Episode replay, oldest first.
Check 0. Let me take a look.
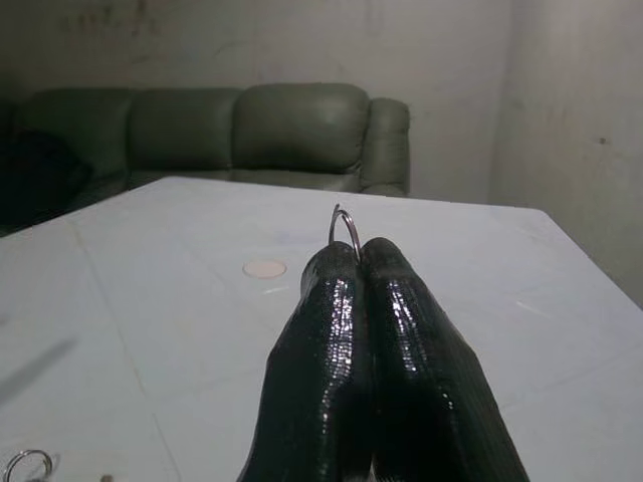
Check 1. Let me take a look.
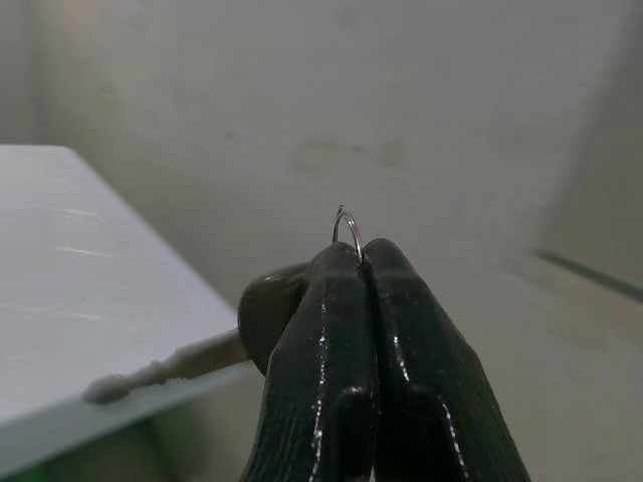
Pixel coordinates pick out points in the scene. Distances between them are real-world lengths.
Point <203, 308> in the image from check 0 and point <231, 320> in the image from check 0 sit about four centimetres from each other.
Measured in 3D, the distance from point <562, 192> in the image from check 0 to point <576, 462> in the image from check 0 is eighty-two centimetres.
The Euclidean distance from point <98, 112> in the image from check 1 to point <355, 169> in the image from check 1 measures eighty-two centimetres.
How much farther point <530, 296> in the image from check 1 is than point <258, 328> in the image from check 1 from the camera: seventeen centimetres.
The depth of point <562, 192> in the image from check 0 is ninety-one centimetres.
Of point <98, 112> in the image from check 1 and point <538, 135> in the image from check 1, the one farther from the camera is point <98, 112> in the image from check 1.
